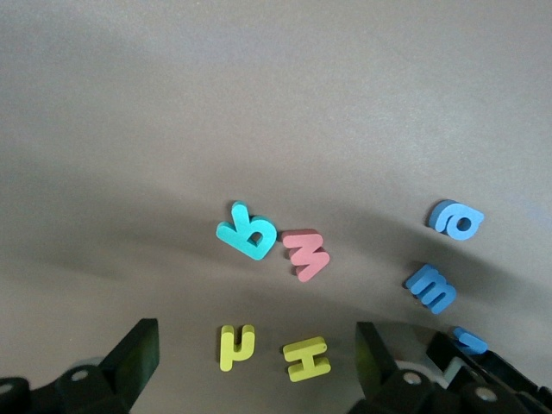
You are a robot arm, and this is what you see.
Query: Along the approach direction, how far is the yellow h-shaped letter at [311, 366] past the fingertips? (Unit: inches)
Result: Around 3.1 in
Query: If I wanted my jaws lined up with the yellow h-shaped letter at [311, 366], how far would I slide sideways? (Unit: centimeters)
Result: Right by 3.5 cm
